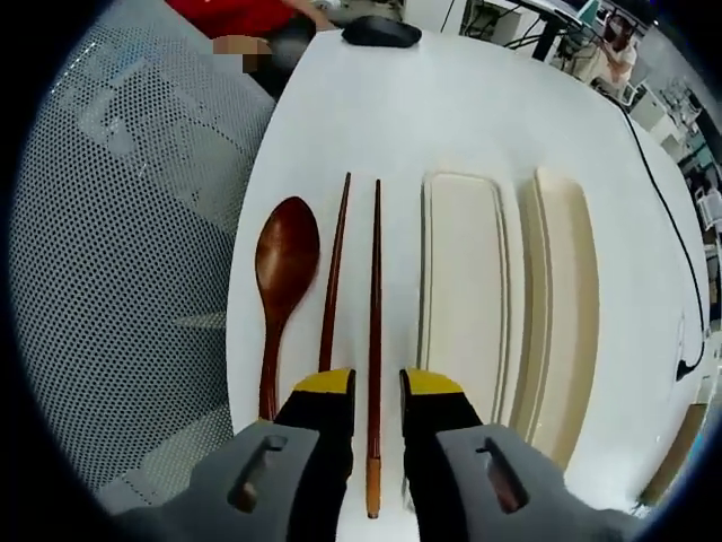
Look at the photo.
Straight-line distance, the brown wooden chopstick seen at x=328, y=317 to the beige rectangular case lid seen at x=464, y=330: 8 centimeters.
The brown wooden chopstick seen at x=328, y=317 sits 13 centimeters from the camera.
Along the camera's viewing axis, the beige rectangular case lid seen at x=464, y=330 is 13 centimeters out.
